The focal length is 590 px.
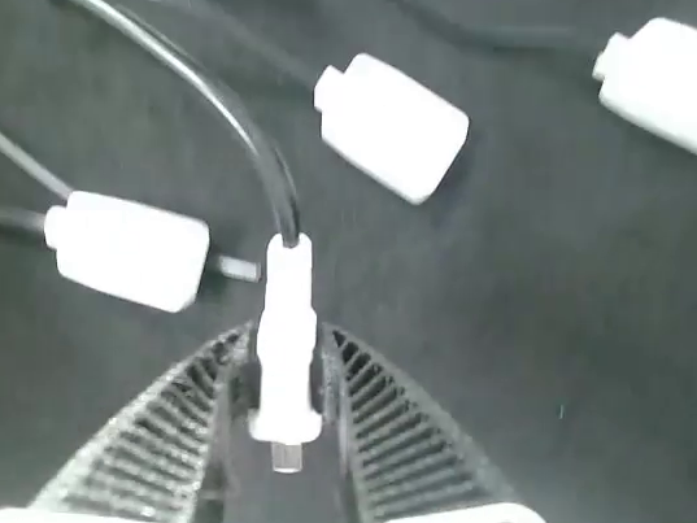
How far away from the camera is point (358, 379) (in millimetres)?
112

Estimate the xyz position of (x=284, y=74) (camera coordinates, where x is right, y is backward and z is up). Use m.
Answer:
(-0.025, -0.234, 0.074)

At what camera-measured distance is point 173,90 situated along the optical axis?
9.09 inches

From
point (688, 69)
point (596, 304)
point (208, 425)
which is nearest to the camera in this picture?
point (208, 425)

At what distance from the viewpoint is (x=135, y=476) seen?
3.35 inches

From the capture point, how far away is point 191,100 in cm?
23.1

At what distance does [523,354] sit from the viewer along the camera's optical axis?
0.232 m

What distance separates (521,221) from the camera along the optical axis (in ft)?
0.770

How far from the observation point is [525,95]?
0.780ft

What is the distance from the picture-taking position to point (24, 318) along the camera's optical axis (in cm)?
22.3

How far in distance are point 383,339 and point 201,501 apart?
14.8 cm

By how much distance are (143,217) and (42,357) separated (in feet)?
0.229

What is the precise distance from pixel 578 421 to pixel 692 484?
49mm

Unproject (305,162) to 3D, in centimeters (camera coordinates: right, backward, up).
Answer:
(-1.7, -23.2, 3.9)

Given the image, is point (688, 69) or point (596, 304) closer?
point (688, 69)

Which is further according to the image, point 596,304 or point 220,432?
point 596,304

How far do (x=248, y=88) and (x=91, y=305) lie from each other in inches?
4.12

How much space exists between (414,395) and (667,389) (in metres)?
0.172

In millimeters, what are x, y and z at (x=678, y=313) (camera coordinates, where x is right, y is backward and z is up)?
(127, -235, -20)

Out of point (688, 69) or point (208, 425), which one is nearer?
point (208, 425)

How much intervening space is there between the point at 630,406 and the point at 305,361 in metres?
0.164

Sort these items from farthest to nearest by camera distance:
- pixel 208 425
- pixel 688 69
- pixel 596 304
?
pixel 596 304 > pixel 688 69 > pixel 208 425

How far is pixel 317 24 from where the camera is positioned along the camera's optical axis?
0.236 metres
